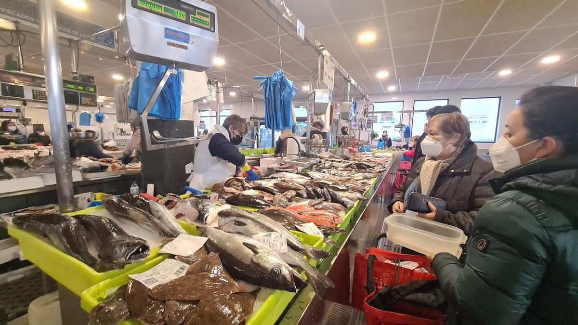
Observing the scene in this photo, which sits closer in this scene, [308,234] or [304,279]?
[304,279]

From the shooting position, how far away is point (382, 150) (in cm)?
931

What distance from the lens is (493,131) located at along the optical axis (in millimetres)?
12141

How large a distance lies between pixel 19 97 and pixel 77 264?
3961 mm

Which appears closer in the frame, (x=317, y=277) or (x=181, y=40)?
(x=317, y=277)

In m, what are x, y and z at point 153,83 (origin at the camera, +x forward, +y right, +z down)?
(2.19, -1.24, -0.73)

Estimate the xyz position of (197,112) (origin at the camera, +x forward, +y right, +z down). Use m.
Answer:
(4.03, -1.56, -0.85)

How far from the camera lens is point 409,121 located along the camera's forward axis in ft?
41.0

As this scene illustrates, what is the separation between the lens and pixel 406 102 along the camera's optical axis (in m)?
13.5

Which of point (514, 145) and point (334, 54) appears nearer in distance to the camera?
point (514, 145)

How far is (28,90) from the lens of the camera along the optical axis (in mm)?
3312

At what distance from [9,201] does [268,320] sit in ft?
11.0

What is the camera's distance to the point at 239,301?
0.80 m

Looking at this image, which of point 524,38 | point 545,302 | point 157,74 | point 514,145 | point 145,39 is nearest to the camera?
point 545,302

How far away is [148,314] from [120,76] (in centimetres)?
1244

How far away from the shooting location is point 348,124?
8.85m

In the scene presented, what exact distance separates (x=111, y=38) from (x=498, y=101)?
1555cm

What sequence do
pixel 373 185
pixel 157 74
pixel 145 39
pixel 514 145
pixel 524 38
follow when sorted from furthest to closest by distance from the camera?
pixel 524 38
pixel 373 185
pixel 157 74
pixel 145 39
pixel 514 145

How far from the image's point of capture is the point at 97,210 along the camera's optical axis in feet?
4.77

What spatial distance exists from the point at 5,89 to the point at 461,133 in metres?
5.48

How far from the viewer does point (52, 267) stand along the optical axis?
1.03m

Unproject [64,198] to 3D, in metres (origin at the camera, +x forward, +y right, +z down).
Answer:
(1.41, -1.33, 0.21)

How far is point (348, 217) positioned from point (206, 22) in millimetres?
1945
